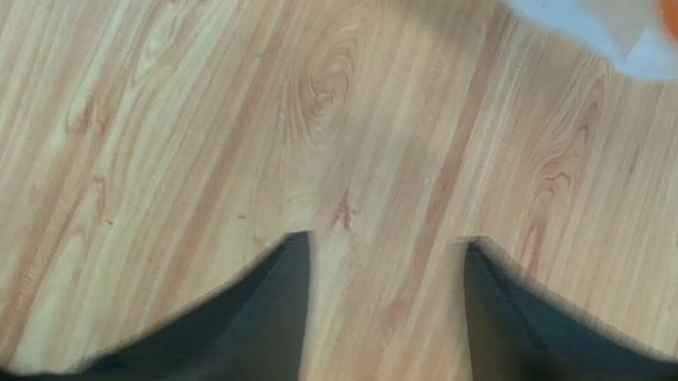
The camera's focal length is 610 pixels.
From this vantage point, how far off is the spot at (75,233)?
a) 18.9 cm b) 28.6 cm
b
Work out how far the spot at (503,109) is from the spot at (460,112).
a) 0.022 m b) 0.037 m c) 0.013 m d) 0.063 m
b
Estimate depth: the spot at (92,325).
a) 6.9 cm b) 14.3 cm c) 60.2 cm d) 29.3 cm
d
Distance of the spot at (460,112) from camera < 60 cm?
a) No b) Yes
b
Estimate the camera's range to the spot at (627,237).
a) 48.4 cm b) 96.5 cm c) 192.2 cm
a
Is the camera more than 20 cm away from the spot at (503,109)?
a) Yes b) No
a
